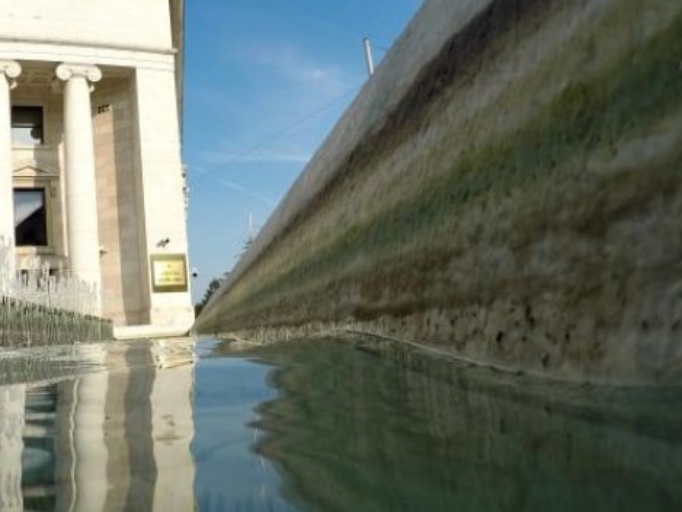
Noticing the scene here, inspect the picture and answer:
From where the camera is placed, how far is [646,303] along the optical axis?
129 cm

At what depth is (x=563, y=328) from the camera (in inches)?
59.6

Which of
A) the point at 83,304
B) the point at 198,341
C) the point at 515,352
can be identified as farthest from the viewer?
the point at 83,304

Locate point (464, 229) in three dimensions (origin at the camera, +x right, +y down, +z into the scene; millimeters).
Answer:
(370, -77, 2088)

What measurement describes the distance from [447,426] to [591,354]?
40 cm

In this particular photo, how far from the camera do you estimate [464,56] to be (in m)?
2.36

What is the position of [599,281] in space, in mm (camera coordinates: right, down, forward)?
(522, 57, 1425)

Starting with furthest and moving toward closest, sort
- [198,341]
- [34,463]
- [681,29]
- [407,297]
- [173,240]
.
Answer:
[173,240] → [198,341] → [407,297] → [681,29] → [34,463]

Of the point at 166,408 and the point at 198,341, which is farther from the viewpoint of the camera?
the point at 198,341

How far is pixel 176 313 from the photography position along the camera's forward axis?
68.9 ft

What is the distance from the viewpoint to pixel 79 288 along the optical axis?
527 inches

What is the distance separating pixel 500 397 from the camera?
1393 millimetres

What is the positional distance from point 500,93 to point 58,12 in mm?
24321

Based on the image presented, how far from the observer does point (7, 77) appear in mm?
21406

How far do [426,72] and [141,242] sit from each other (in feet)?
67.6

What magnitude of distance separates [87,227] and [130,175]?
3390 millimetres

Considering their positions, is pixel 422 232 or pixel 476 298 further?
pixel 422 232

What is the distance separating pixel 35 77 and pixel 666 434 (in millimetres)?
25977

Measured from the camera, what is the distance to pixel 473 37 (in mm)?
2303

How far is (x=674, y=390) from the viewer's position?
1193 millimetres

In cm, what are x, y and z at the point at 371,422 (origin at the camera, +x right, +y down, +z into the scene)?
(6, 33, 128)

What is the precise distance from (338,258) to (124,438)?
2.38 metres
